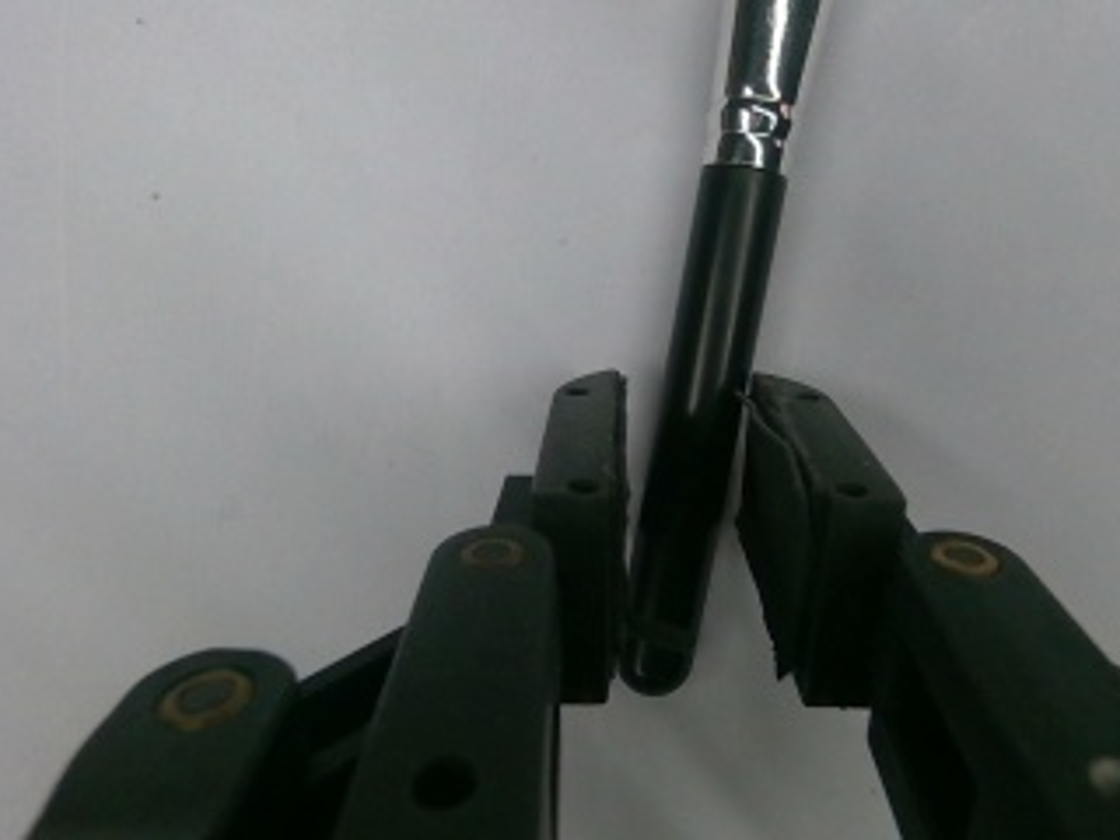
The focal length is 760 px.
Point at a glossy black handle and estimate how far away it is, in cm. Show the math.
Location: (736, 211)
Edge pixels: (648, 689), (745, 170)
Apparent span = √((745 − 648)² + (689 − 170)²) = 528 px
Physical span ≈ 6.3 cm
Depth = focal length × physical span / apparent span = 760 × 6.3 / 528 = 9.1 cm
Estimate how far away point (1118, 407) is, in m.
0.11
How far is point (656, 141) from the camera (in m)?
0.11
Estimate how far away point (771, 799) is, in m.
0.12
